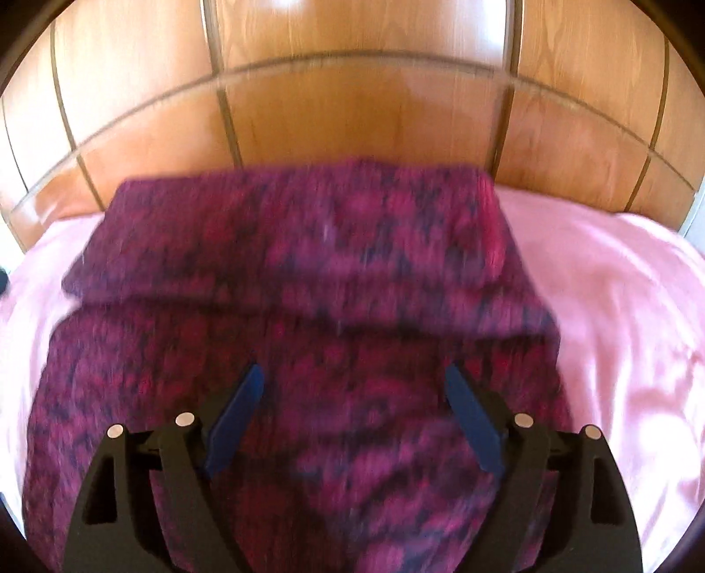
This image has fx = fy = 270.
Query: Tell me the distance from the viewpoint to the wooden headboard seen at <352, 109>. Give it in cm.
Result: about 29.4 cm
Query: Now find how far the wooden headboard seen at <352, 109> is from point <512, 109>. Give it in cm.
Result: about 22.7 cm
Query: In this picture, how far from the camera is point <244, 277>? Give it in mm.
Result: about 152 mm
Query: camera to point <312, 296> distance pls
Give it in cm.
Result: about 14.4 cm
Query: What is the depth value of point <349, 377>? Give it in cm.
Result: about 12.5 cm
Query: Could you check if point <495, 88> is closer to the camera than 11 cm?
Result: no
